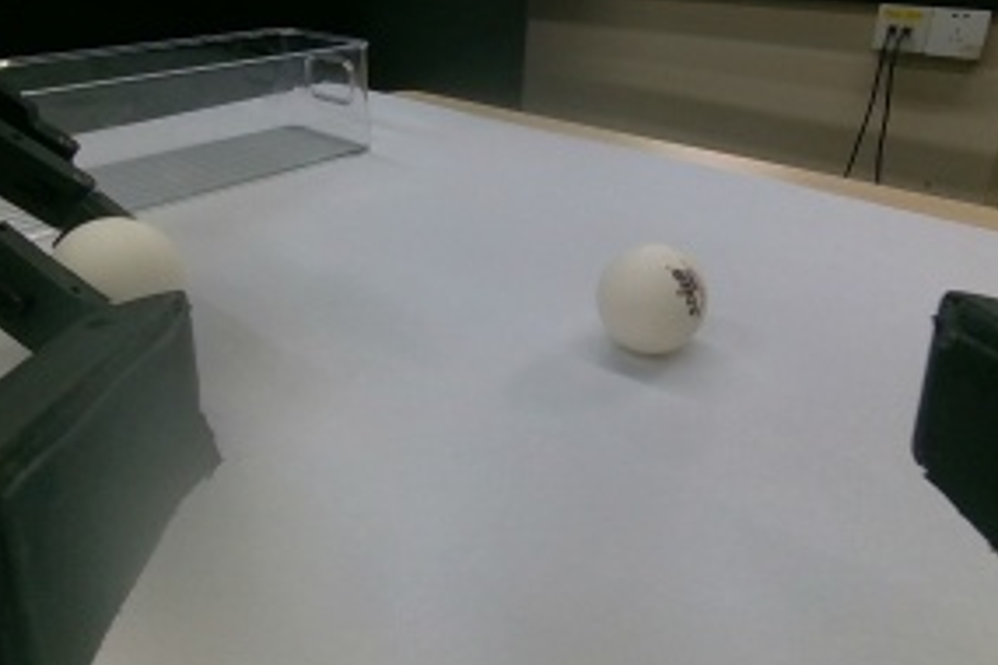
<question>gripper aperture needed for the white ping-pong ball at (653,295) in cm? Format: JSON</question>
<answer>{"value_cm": 3.6}</answer>
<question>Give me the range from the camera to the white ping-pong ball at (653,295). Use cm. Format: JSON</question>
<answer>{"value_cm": 26.0}</answer>
